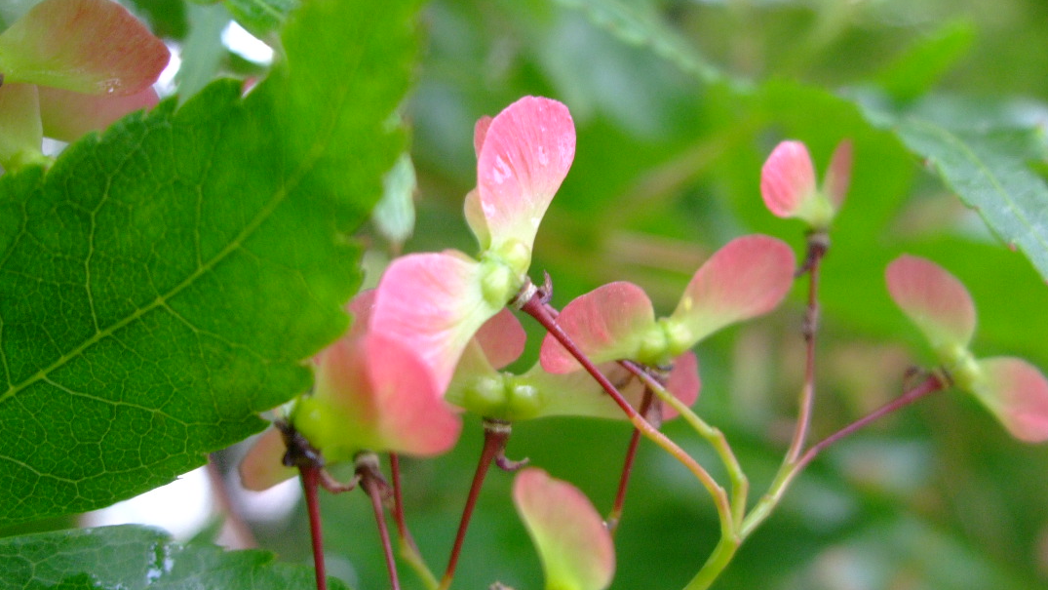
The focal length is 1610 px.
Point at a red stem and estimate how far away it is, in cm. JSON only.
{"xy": [812, 343], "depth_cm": 11.5}
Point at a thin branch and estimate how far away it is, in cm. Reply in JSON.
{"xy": [625, 408], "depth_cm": 10.0}
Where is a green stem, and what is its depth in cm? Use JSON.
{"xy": [705, 435], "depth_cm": 10.1}
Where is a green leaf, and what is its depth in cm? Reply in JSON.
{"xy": [1029, 224], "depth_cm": 10.8}
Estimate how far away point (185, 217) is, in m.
0.09
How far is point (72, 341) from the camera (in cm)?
9.3
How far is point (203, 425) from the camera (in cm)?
9.4
